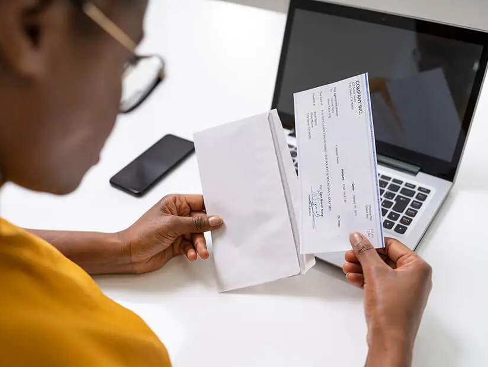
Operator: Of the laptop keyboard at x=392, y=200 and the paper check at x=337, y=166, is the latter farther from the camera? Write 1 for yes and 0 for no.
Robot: 0
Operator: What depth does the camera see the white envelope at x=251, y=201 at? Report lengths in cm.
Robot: Maybe 99.9 centimetres.
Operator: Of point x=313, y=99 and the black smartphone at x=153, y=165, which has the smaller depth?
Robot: Pretty sure it's point x=313, y=99.
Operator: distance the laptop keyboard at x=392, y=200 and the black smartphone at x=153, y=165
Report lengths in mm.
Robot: ~364 millimetres
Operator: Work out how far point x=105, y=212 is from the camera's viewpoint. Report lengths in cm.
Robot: It's roughly 112.0 centimetres from the lens.
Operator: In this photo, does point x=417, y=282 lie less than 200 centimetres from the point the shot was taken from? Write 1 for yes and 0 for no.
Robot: 1
